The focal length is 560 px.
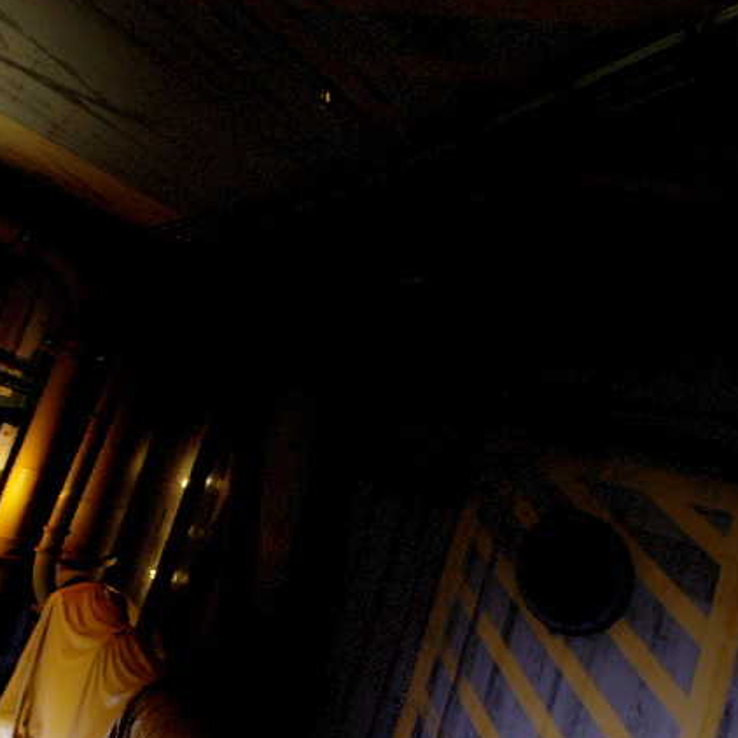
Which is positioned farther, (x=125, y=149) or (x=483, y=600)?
(x=125, y=149)

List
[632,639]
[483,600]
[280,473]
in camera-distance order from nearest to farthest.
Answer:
[632,639] < [483,600] < [280,473]

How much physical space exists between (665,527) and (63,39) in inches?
205

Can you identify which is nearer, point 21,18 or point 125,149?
point 21,18

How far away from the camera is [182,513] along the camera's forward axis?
7.56 metres

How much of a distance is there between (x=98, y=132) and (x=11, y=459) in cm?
491

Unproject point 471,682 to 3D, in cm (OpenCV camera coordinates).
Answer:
(77, 238, 411)

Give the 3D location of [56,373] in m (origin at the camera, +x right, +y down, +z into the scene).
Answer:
(-4.22, 0.09, 7.47)

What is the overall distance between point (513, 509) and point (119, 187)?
559cm

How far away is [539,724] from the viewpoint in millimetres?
3683

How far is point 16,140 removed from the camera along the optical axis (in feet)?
20.1

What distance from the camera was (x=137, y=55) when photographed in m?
3.85

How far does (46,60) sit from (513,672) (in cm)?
569

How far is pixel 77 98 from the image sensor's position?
4.74m

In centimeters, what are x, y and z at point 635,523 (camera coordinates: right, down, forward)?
(178, 105, 372)

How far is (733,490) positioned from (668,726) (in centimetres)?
144

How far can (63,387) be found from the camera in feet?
24.4

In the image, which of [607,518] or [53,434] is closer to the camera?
[607,518]

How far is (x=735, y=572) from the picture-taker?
10.7ft

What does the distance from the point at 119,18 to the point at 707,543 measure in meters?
4.83

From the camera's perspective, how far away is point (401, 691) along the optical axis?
4.50 metres

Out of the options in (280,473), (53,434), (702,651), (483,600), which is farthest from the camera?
(53,434)

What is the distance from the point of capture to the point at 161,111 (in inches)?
177
